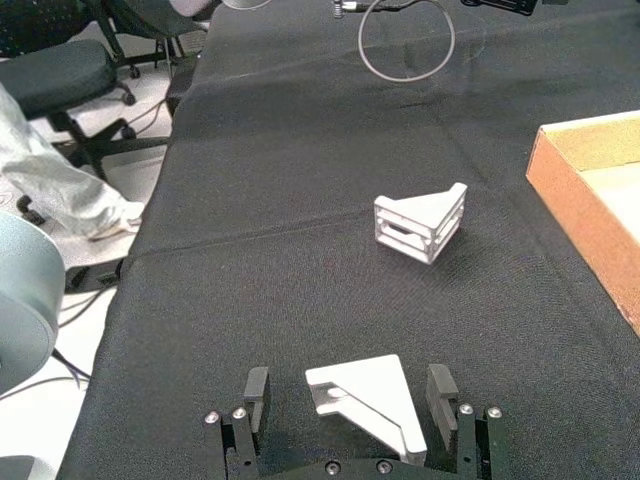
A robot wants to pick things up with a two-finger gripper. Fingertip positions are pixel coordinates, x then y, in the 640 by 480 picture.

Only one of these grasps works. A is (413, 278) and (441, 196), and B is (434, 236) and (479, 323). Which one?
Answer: A

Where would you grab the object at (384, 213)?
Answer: [[351, 228], [478, 251]]

